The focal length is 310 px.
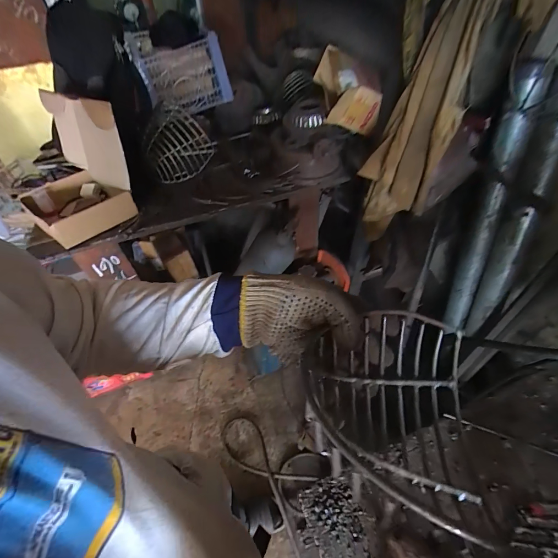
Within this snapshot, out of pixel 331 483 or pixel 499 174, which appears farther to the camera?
pixel 499 174

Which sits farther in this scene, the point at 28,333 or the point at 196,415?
the point at 196,415

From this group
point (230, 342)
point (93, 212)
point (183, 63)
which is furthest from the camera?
point (183, 63)

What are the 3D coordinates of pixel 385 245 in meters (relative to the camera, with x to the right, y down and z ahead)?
(0.350, -0.111, 1.012)

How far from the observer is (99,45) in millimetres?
828

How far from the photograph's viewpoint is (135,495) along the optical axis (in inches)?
7.52

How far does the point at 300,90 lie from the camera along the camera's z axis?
110.7cm

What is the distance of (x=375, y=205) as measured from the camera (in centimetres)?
79.4

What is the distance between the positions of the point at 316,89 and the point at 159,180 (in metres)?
0.568

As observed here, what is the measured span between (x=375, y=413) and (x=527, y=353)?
0.746 ft

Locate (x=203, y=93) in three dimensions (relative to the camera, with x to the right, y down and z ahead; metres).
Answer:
(-0.265, -0.655, 1.087)

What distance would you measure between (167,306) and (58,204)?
0.867 metres

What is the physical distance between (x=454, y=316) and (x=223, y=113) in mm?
1118

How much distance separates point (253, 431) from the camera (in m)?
1.215

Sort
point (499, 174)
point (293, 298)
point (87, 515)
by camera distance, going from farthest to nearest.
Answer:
point (499, 174)
point (293, 298)
point (87, 515)

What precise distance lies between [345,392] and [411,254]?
812 mm

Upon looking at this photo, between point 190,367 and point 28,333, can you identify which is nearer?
point 28,333

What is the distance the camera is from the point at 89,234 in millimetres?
784

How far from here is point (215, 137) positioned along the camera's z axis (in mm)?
1156

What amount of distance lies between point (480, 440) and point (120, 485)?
0.389 metres

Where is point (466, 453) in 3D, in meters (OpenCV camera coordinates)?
(0.220, 0.205, 0.361)

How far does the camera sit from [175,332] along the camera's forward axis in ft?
0.993

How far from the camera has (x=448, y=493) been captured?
0.273 m
